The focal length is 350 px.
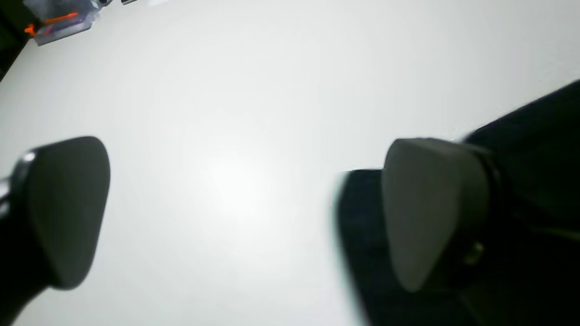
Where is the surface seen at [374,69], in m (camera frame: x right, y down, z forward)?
(0.087, -0.096, 0.386)

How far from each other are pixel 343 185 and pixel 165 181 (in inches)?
7.42

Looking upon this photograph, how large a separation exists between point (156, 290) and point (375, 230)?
18.5 cm

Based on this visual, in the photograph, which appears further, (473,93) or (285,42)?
(285,42)

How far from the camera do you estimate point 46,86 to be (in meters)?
0.603

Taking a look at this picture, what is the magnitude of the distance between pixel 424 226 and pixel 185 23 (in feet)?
2.067

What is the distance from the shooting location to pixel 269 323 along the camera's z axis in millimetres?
238

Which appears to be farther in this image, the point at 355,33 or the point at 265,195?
the point at 355,33

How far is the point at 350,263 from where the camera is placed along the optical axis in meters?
0.252

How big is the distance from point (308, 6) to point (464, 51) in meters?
0.239

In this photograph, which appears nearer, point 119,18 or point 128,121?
point 128,121

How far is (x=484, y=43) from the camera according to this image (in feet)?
1.201

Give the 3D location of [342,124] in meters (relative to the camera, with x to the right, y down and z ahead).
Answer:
(0.049, -0.036, 0.346)

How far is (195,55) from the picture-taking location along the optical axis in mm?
526

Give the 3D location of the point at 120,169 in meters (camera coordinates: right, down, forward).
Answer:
(-0.202, 0.008, 0.400)

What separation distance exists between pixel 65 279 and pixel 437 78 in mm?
355

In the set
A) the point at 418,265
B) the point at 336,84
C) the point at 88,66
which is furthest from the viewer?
the point at 88,66

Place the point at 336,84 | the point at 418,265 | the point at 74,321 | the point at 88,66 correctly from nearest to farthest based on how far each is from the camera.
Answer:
the point at 418,265
the point at 74,321
the point at 336,84
the point at 88,66

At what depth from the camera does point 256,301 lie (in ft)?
0.824

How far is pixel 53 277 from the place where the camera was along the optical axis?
0.206ft

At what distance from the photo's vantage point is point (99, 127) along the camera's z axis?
1.552 ft

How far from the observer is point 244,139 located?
372mm

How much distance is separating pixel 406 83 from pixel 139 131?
12.51 inches
